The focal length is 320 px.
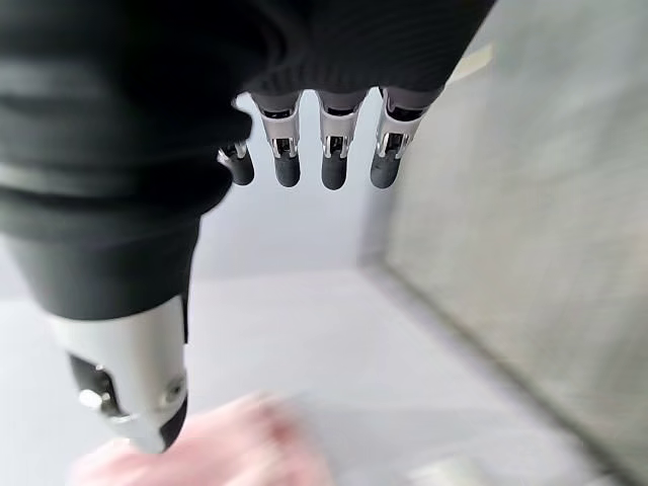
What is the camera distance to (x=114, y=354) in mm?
85

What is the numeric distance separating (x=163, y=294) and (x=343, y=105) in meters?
0.10

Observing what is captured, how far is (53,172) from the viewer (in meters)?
0.06

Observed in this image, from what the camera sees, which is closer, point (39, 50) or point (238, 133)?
point (39, 50)

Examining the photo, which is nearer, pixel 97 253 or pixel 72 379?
pixel 97 253

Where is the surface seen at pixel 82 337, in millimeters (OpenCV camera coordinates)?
(-53, 19, 74)

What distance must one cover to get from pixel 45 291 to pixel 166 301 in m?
0.03

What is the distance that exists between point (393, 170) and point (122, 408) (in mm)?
150

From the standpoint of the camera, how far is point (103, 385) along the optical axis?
9.1cm

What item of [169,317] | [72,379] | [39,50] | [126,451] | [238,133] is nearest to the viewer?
[39,50]

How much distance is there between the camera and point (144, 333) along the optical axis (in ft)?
0.28

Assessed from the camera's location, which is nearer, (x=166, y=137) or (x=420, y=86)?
(x=166, y=137)

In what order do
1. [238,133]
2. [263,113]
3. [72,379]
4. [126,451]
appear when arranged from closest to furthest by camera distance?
[238,133], [263,113], [126,451], [72,379]

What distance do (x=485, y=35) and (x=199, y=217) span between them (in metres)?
0.98

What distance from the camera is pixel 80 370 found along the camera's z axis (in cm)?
8.9

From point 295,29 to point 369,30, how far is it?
16 mm

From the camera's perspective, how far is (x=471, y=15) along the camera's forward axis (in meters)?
0.07

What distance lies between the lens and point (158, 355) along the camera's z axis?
0.316 ft

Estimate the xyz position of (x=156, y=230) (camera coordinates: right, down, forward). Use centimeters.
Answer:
(-3.0, -0.5, 6.3)

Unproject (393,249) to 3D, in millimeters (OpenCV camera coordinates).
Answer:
(328, -32, 1256)

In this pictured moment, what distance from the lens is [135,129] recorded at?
0.05 m

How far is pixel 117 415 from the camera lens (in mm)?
102
